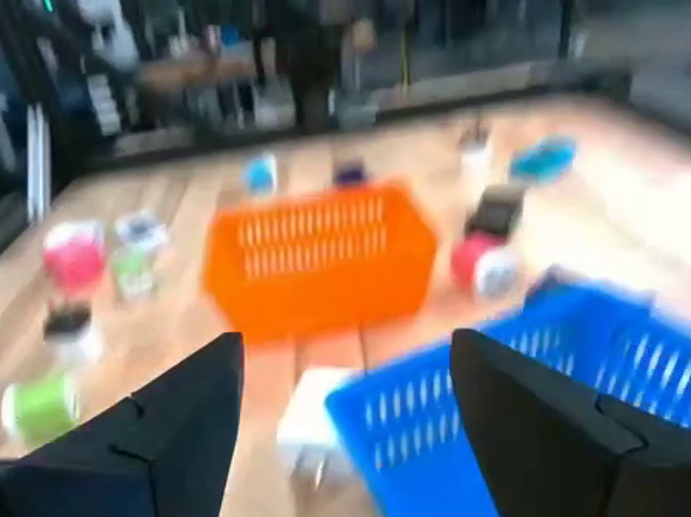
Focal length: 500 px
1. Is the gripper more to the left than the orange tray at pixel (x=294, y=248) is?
no
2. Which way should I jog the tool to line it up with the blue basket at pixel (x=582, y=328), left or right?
Right for the blue basket at pixel (x=582, y=328).
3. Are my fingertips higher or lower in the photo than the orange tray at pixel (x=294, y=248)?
In the photo, the fingertips appear lower than the orange tray at pixel (x=294, y=248).
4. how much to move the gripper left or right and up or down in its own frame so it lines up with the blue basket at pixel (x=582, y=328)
Move 12.7 cm to the right and 6.1 cm down.
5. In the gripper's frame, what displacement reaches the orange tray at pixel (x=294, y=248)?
The fingertips will meet the orange tray at pixel (x=294, y=248) after a gripper-frame move of 2.5 cm to the left, 7.1 cm down and 29.5 cm forward.
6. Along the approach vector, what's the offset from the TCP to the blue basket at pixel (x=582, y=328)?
Approx. 13.2 cm.
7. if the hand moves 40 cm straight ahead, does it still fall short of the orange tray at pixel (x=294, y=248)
no
